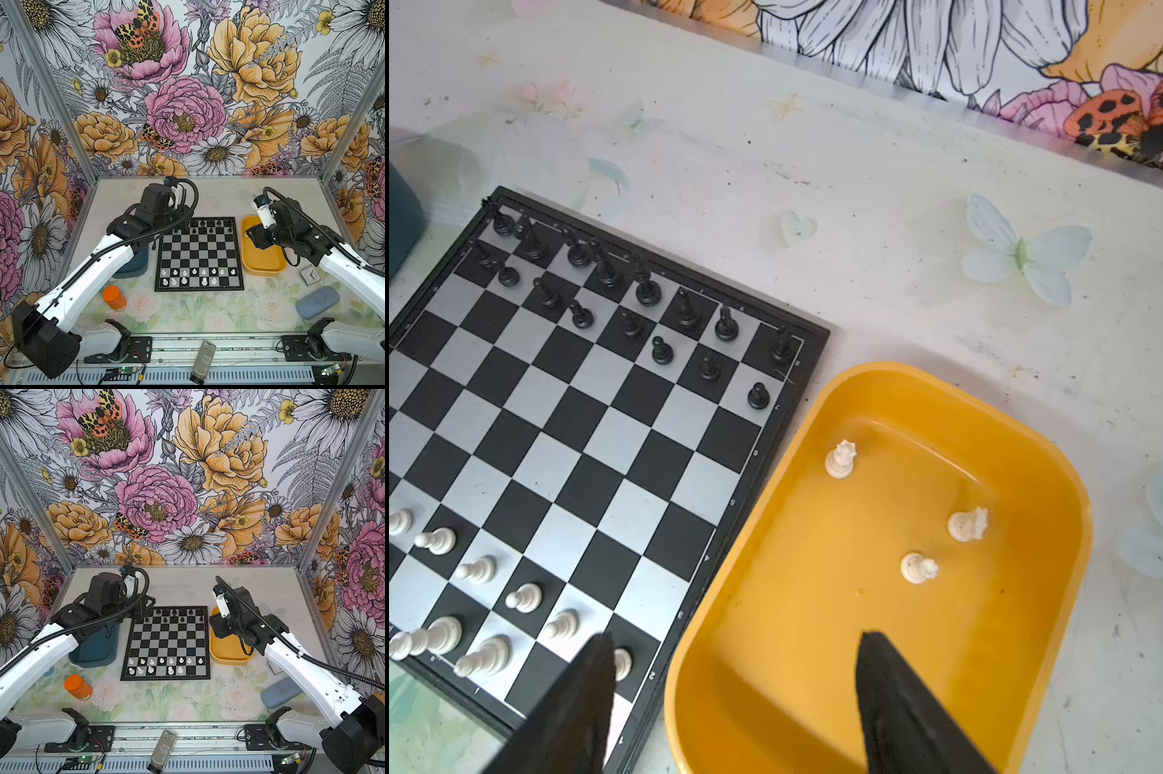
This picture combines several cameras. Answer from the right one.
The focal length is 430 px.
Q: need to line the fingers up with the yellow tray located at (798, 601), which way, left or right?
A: right
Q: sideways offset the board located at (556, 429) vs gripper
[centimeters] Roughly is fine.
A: 13 cm to the left
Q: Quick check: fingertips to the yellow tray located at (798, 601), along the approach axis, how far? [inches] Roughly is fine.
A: about 5 in
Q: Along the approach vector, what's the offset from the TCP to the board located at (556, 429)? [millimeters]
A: about 213 mm
